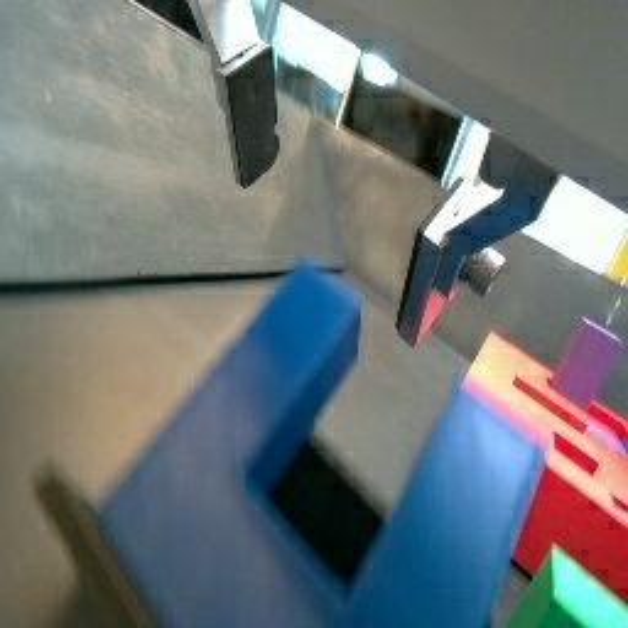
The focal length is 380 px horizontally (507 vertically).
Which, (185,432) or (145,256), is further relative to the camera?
(145,256)

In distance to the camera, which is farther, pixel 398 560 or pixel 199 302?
pixel 199 302

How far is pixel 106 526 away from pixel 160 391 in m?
0.11

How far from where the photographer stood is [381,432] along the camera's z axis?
0.29 metres

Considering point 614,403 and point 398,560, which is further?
point 614,403

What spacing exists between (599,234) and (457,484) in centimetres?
145.4

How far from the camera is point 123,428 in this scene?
7.38 inches

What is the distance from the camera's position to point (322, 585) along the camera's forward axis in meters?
0.10

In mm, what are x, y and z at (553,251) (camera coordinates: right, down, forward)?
(311, -59, 479)

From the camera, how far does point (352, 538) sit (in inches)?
5.54

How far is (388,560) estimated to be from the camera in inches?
4.07

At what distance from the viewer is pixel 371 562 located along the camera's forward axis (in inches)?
4.11

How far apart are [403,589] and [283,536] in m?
0.03

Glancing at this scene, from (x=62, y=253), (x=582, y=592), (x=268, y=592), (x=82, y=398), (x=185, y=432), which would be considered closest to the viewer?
(x=268, y=592)

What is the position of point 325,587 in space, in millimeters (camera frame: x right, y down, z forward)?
(5, 55, 101)

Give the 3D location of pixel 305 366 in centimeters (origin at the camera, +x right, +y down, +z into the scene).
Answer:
(-0.1, 1.4, 13.2)

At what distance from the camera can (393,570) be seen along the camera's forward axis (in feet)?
0.33

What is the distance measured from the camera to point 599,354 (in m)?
0.34

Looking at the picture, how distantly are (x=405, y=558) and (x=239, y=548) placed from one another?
4.6cm

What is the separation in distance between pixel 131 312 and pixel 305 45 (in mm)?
1876

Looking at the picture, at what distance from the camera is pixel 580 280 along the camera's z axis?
466 millimetres

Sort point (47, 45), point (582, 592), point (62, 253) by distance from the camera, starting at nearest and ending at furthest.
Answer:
point (582, 592) < point (62, 253) < point (47, 45)

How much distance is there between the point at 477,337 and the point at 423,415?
0.737 ft
